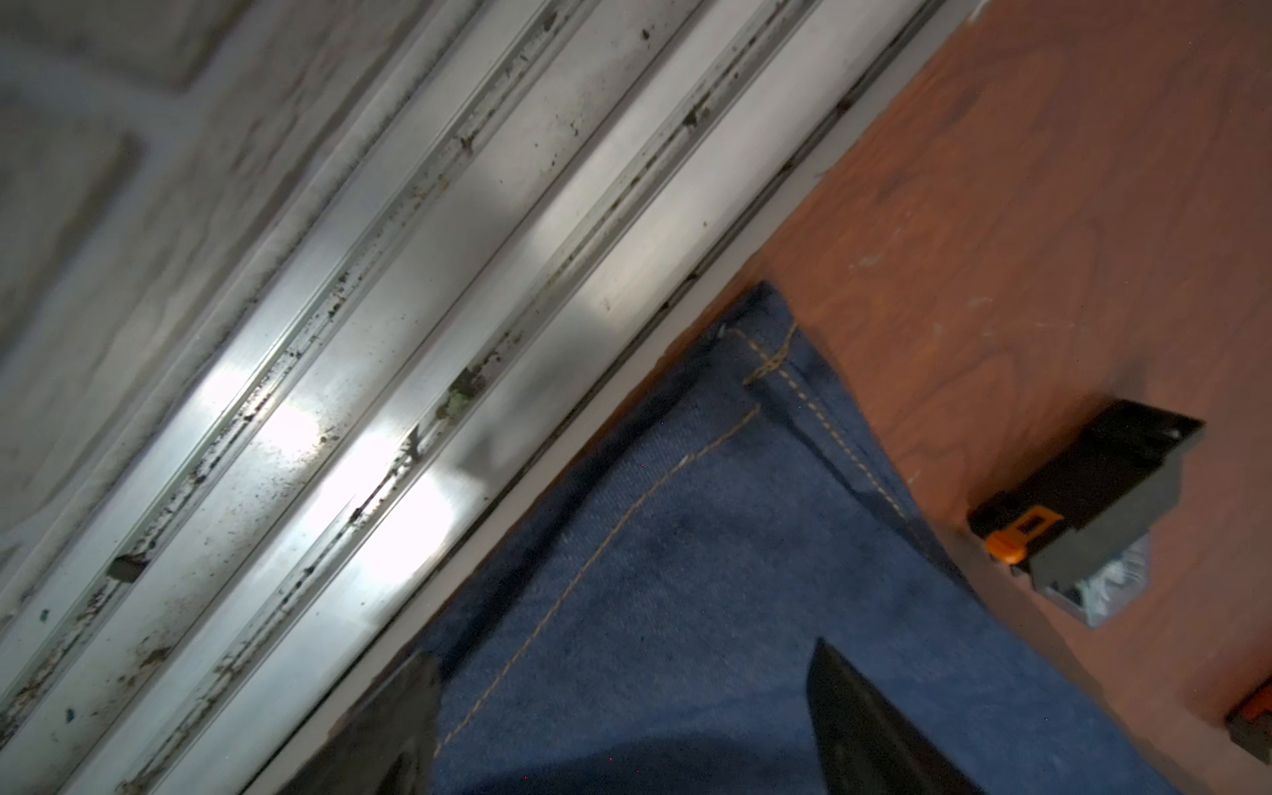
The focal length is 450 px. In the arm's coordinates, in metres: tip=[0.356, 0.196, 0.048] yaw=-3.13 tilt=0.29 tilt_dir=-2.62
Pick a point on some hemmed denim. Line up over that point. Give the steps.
Hemmed denim: at (688, 550)
Spot straight below the gripper: (591, 574)
Error right in the picture: about 0.027 m
Error up in the picture: about 0.004 m
Picture right, in the arm's axes = (cos(yaw), sin(yaw)) = (cos(-3.13), sin(-3.13)) = (-1.000, -0.012)
Picture up, in the arm's axes = (-sin(yaw), cos(yaw)) = (0.012, -1.000)
Move = error right * picture right + error up * picture up = 0.027 * (-1.000, -0.012) + 0.004 * (0.012, -1.000) = (-0.027, -0.004) m
Goal = tip + move = (0.356, 0.196) + (-0.027, -0.004) = (0.329, 0.192) m
Length of the move = sqrt((-0.027)^2 + (-0.004)^2) = 0.027 m
Lined up before the move (within 0.02 m)? 0.027 >= 0.02, so no
